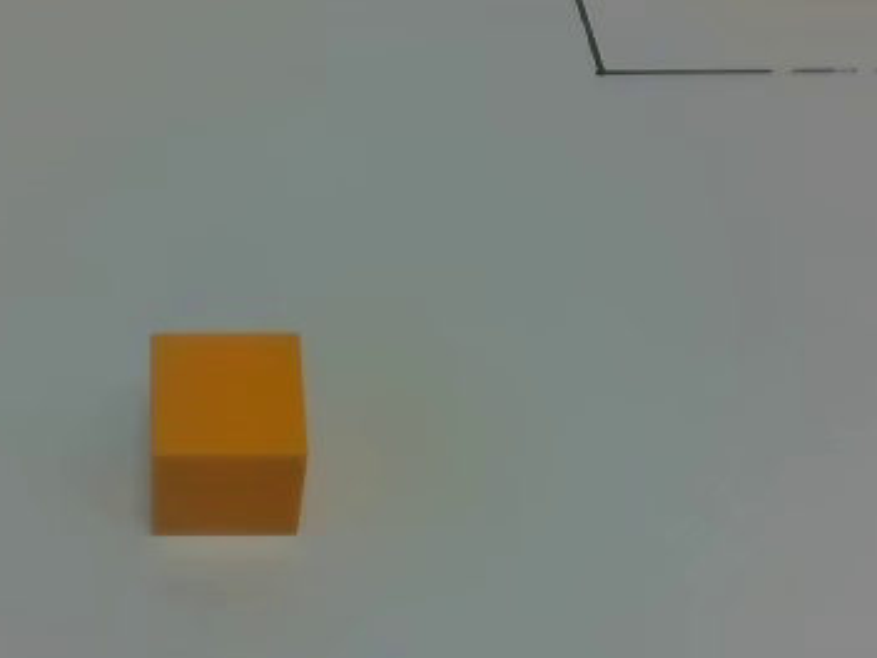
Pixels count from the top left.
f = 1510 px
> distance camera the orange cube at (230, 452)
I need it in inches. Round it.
The orange cube at (230, 452) sits about 15 inches away.
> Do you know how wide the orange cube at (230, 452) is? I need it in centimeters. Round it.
roughly 4 centimeters
